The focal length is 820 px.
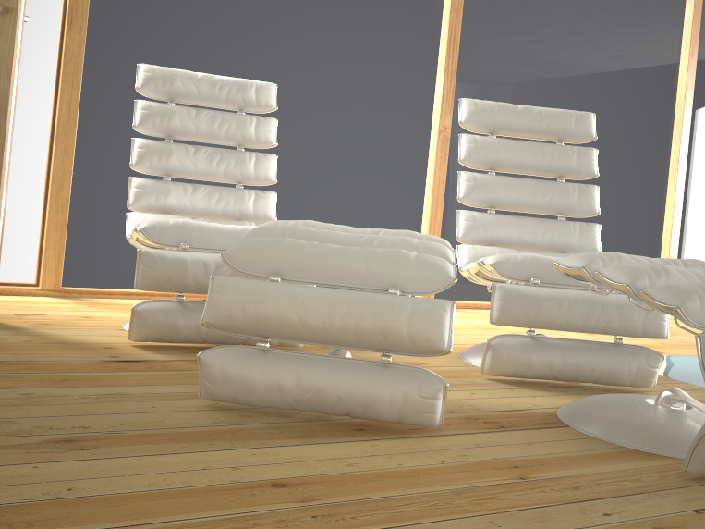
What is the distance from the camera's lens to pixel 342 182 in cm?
403

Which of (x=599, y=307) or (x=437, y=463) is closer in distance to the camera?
(x=437, y=463)

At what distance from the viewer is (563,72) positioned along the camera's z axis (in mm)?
4651

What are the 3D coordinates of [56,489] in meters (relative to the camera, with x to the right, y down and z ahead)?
(-0.46, 0.35, 1.32)

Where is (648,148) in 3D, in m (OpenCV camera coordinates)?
(1.85, -0.72, 5.05)

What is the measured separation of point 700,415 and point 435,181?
7.94 ft

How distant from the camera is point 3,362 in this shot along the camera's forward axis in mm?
2159

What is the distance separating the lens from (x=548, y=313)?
8.06 ft

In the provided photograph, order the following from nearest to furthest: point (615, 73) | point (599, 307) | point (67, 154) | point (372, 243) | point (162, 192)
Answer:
1. point (372, 243)
2. point (599, 307)
3. point (162, 192)
4. point (67, 154)
5. point (615, 73)

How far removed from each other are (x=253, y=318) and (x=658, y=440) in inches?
38.1

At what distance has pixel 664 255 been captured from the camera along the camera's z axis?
5223mm

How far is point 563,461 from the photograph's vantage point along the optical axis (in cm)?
175

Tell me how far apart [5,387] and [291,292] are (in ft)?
2.27

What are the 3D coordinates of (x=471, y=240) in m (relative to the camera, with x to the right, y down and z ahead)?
(0.45, -0.09, 3.08)

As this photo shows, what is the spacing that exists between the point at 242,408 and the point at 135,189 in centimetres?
138

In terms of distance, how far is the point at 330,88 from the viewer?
3.94 m

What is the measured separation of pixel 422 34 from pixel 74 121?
1806 millimetres

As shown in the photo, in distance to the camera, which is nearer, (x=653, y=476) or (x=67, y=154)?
(x=653, y=476)

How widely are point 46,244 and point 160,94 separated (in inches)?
30.8

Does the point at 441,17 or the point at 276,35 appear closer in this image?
the point at 276,35

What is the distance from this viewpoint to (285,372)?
1843 mm

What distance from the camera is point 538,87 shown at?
4571mm

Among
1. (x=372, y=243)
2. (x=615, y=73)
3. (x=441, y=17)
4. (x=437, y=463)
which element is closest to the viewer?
(x=437, y=463)
